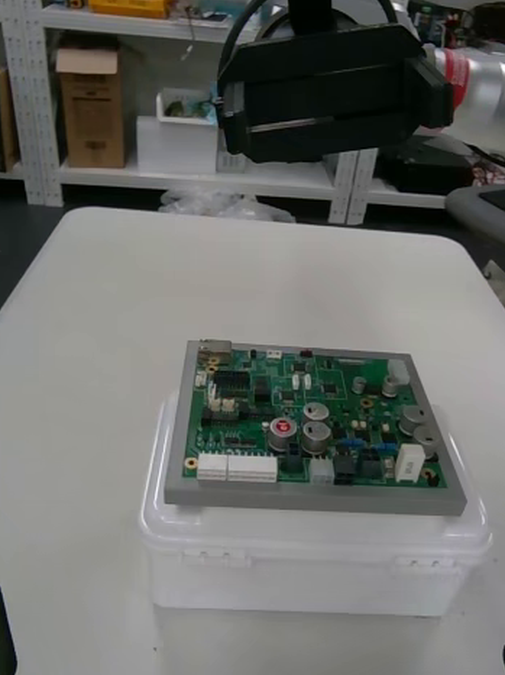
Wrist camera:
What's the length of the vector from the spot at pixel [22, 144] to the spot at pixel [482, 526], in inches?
around 99 inches
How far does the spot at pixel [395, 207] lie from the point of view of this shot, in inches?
around 111 inches
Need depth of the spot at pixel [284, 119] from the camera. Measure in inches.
around 13 inches
